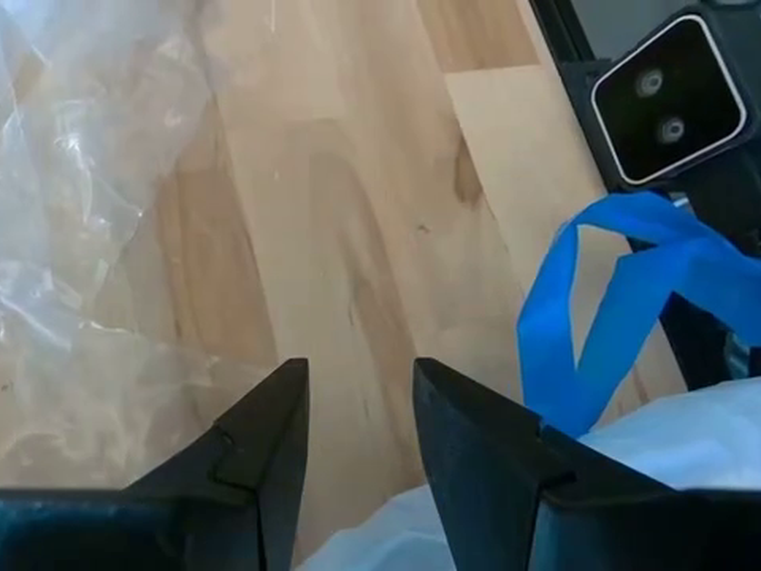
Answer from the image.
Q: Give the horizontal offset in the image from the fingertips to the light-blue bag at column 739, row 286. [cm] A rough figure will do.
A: Right 12 centimeters
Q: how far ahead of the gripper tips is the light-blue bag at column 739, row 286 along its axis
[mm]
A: 48 millimeters
